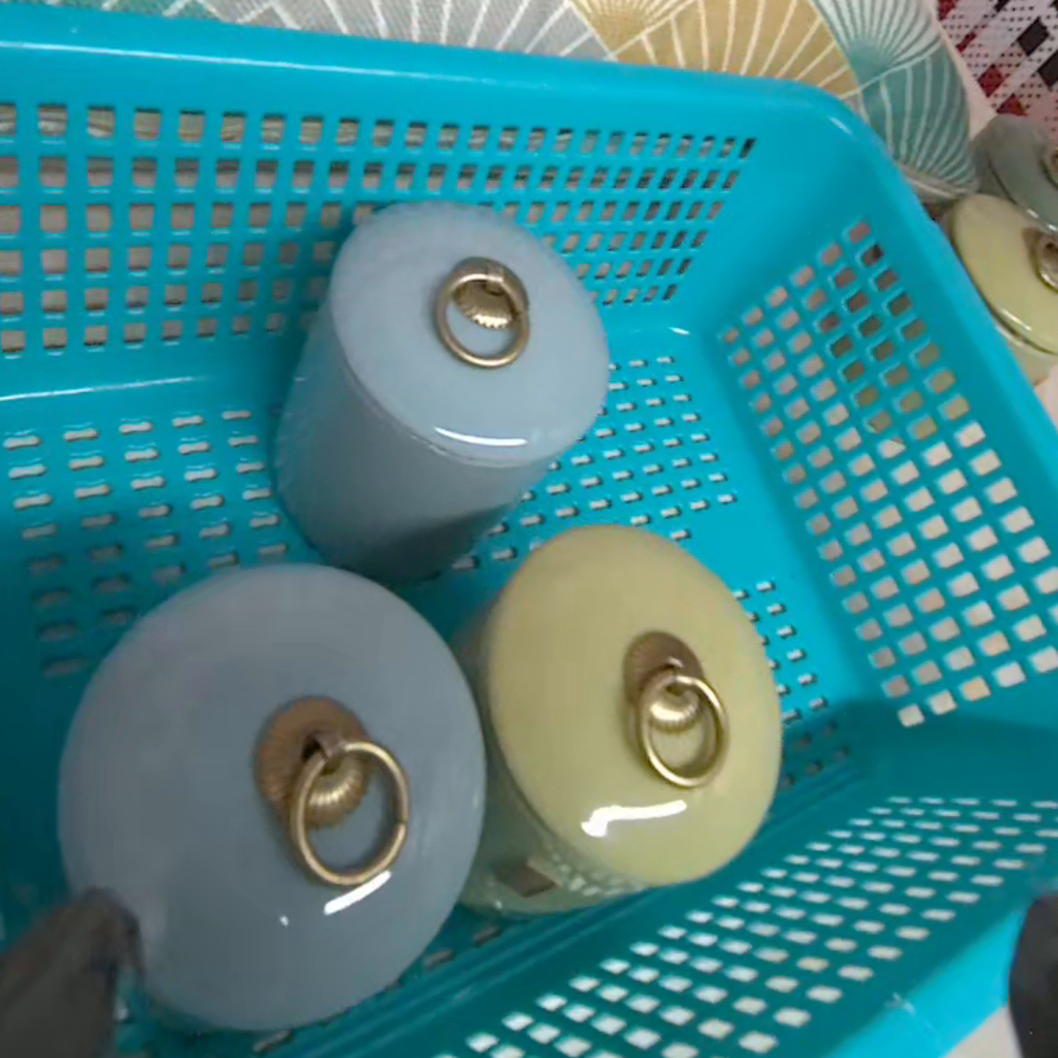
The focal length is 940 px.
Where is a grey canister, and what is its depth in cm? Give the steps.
Position in the image: (277, 744)
Edges: (150, 613), (404, 968)
Size in the image = √((404 - 150)² + (968 - 613)²) = 437 px
Real size ≈ 7.8 cm
Depth = focal length · real size / size in the image = 940 · 7.8 / 437 = 16.8 cm
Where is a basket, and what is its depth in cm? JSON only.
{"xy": [17, 216], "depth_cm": 23.6}
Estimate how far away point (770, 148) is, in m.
0.356
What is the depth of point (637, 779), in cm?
20.3
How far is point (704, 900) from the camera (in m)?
0.288
